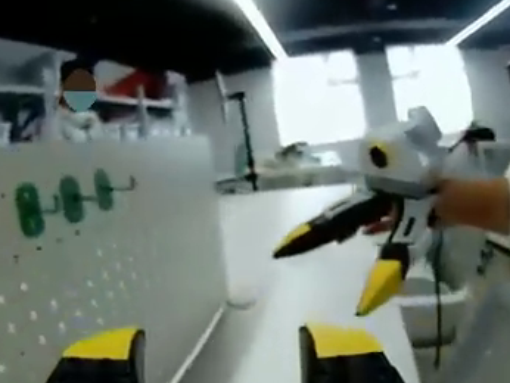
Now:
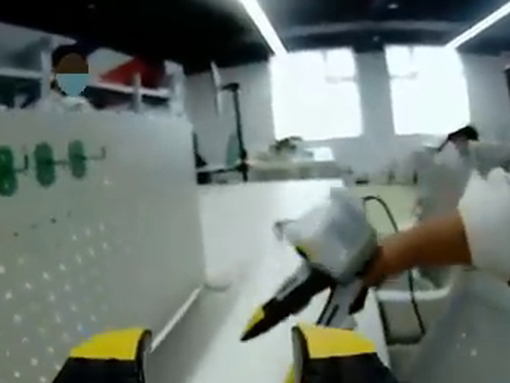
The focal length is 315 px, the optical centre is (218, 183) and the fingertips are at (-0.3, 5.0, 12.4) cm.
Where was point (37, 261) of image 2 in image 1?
[68, 297]
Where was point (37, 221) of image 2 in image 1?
[65, 258]
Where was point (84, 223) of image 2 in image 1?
[114, 256]
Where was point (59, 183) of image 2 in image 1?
[87, 218]
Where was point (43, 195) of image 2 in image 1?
[70, 231]
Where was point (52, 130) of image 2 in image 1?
[74, 161]
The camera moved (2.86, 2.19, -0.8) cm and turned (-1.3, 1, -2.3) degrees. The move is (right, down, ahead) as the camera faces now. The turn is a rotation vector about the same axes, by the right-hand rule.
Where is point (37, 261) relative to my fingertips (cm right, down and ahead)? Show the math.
Same point in image 1: (68, 297)
Lens distortion: too large to triangulate
Depth by eye ~ 26.9 cm
Right of the camera ~ -18.0 cm
Down from the camera ~ 7.8 cm
From the fingertips = (right, down, depth) - fingertips = (-18.0, 7.8, 26.9) - (-0.3, 5.0, 12.4) = (-17.7, 2.8, 14.5) cm
If I closed now, would that point be between the fingertips? no
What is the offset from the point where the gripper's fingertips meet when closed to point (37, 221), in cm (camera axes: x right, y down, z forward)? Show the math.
Same point in image 1: (65, 258)
Lens distortion: too large to triangulate
Depth by eye ~ 27.4 cm
Right of the camera ~ -17.9 cm
Down from the camera ~ 3.8 cm
From the fingertips = (right, down, depth) - fingertips = (-17.9, 3.8, 27.4) - (-0.3, 5.0, 12.4) = (-17.6, -1.2, 15.0) cm
If I closed now, would that point be between the fingertips? no
